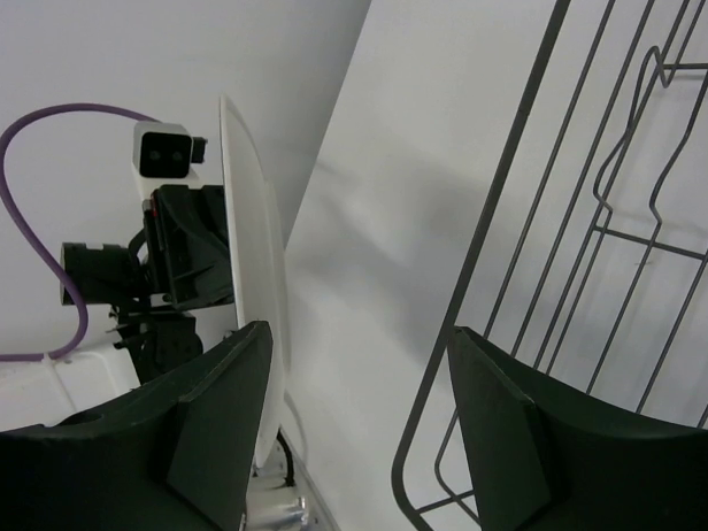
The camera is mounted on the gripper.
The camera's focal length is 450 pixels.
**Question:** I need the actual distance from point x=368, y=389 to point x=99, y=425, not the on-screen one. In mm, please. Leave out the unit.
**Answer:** 451

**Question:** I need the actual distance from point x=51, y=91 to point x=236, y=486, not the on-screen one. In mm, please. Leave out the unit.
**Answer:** 654

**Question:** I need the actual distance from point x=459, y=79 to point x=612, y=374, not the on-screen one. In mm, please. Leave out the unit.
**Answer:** 313

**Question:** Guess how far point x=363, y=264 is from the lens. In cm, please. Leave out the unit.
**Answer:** 54.0

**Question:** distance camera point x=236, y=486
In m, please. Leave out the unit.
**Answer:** 0.113

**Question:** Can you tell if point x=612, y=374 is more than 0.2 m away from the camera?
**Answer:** Yes.

